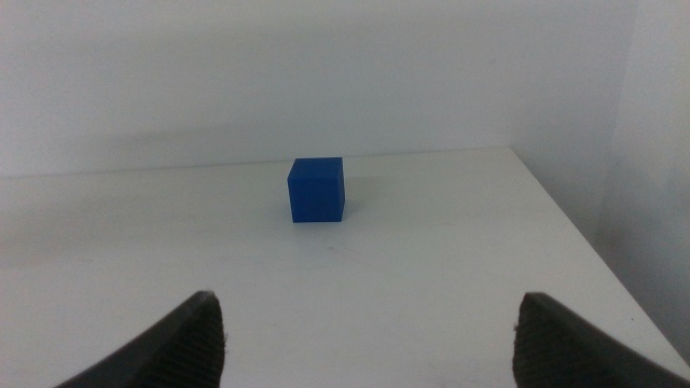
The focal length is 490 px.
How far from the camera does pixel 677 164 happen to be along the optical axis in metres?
0.52

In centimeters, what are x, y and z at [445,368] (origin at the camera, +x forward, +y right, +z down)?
(31.0, 6.8, 10.9)

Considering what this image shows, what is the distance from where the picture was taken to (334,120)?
63.8 cm

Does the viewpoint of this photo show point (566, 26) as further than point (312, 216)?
Yes

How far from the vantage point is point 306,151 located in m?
0.66

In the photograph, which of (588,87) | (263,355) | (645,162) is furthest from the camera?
(588,87)

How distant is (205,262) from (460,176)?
0.31 m

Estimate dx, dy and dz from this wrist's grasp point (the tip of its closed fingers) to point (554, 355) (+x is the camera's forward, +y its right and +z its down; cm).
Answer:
(-1.9, 3.7, 0.0)

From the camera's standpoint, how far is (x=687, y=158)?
502 mm

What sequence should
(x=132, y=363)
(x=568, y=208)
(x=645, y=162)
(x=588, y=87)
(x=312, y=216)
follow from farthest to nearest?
(x=568, y=208) > (x=588, y=87) > (x=645, y=162) > (x=312, y=216) > (x=132, y=363)

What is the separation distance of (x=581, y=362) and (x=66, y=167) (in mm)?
719

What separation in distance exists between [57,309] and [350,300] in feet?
0.78

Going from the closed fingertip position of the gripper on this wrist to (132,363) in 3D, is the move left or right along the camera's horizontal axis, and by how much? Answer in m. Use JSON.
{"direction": "left", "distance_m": 0.042}

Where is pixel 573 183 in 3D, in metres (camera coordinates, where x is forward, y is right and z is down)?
(0.674, 0.324, -0.018)

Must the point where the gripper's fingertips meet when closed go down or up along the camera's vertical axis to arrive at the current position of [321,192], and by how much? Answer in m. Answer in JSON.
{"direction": "up", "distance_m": 0.036}

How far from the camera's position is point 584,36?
1.923 feet

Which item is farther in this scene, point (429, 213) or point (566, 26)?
point (566, 26)

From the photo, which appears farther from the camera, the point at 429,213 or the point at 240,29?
the point at 240,29

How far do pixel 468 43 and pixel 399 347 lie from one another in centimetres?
40.6

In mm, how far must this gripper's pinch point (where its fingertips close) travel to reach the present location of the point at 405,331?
236

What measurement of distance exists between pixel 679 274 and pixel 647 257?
0.06 metres

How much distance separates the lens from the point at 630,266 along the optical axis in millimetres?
624

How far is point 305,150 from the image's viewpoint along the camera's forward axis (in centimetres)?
65.8

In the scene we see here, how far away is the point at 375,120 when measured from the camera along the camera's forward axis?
63.7cm

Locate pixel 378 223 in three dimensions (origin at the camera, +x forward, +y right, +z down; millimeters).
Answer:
(487, 41, 27)

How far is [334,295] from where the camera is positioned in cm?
38.5

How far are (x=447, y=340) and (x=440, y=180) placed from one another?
0.877 ft
